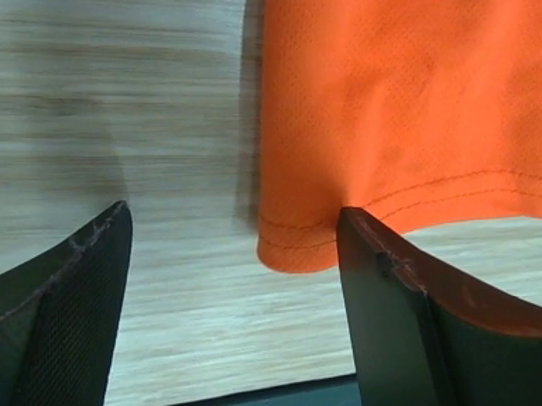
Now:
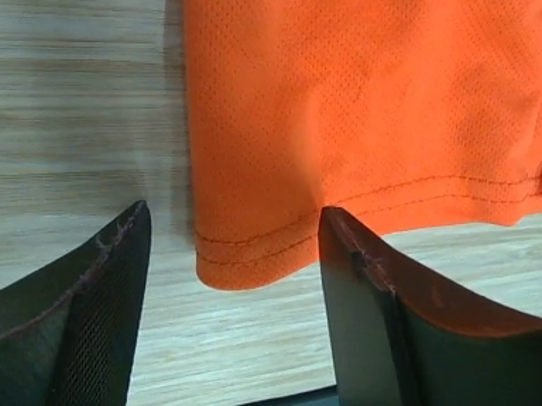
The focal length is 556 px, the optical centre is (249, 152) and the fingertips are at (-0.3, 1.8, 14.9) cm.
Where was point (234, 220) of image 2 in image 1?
[298, 206]
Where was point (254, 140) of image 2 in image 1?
[320, 130]
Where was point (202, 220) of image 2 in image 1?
[267, 205]
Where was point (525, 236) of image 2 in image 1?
out of view
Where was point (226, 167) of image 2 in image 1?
[295, 155]
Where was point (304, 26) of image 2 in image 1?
[375, 21]
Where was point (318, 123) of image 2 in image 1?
[381, 115]
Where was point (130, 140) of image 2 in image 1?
[203, 126]
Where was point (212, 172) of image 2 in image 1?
[279, 160]
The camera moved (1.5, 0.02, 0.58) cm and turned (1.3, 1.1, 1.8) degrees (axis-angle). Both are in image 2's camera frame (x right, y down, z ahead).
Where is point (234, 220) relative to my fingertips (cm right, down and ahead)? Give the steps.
In image 1: (298, 206)
Lens distortion: small
Corrected for the turn = (298, 206) rotated by (-1.3, -1.1, -1.8) degrees = (289, 217)
Shift in x = 289 - 234 = 55 px
Pixels from centre = 289 - 249 = 40 px
Depth = (focal length * move right - pixels from centre * move ahead) / shift = (556 * 1.5 - 40 * 0.58) / 55 = (834 - 23.2) / 55 = 810.8 / 55 = 14.7 cm
Right of the camera = (x - centre x) * depth / focal length = (234 - 249) * 14.7 / 556 = -0.4 cm
Down from the camera = (y - centre y) * depth / focal length = (220 - 152) * 14.7 / 556 = 1.8 cm
Offset = (right, down, depth) - fingertips = (-0.4, 1.8, 14.7) - (-0.3, 1.8, 14.9) = (-0.1, 0.0, -0.2) cm
Between the fingers? yes
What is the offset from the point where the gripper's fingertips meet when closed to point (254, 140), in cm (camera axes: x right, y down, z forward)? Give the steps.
In image 1: (320, 130)
Lens distortion: small
Corrected for the turn = (320, 130) rotated by (-1.3, -1.1, -1.8) degrees = (309, 141)
Shift in x = 309 - 254 = 55 px
Pixels from centre = 309 - 249 = 60 px
Depth = (focal length * move right - pixels from centre * move ahead) / shift = (556 * 1.5 - 60 * 0.58) / 55 = (834 - 34.8) / 55 = 799.2 / 55 = 14.5 cm
Right of the camera = (x - centre x) * depth / focal length = (254 - 249) * 14.5 / 556 = 0.1 cm
Down from the camera = (y - centre y) * depth / focal length = (140 - 152) * 14.5 / 556 = -0.3 cm
Offset = (right, down, depth) - fingertips = (0.1, -0.3, 14.5) - (-0.3, 1.8, 14.9) = (0.4, -2.1, -0.4) cm
Between the fingers? maybe
